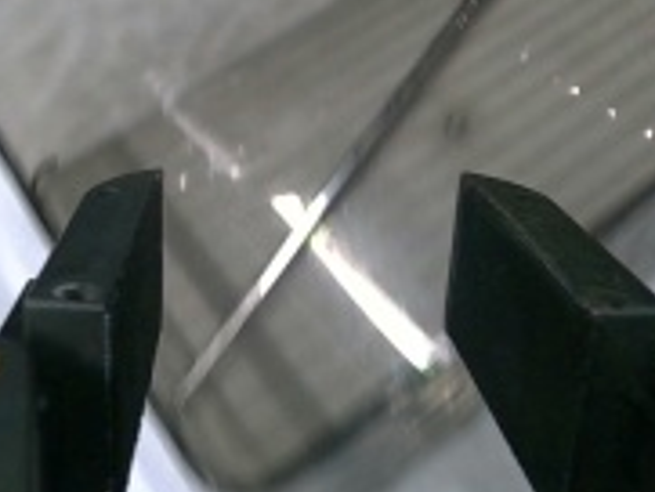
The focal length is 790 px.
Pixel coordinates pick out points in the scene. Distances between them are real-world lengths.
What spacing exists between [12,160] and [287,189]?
0.103 m

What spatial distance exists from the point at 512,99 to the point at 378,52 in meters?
0.050

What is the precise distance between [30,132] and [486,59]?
159mm

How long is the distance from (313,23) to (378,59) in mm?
30

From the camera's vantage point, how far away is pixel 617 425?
78 mm

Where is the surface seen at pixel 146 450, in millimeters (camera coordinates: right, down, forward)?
(-50, 56, 219)

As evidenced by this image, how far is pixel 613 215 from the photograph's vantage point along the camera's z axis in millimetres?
161

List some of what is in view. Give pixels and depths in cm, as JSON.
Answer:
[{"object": "thin metal stick", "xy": [378, 142], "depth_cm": 26.5}]

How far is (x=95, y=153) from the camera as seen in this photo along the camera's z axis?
0.267 meters

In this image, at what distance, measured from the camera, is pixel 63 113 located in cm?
25.1

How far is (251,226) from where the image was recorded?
25.1 cm

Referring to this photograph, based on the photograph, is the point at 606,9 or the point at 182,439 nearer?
the point at 182,439

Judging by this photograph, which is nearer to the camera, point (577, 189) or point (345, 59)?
point (577, 189)

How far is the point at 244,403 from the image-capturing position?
22.3cm

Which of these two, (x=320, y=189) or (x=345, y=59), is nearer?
(x=320, y=189)

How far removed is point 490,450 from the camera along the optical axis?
0.215m

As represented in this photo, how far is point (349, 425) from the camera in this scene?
0.468 ft

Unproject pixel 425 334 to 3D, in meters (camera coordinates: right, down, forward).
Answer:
(0.027, 0.025, 0.231)
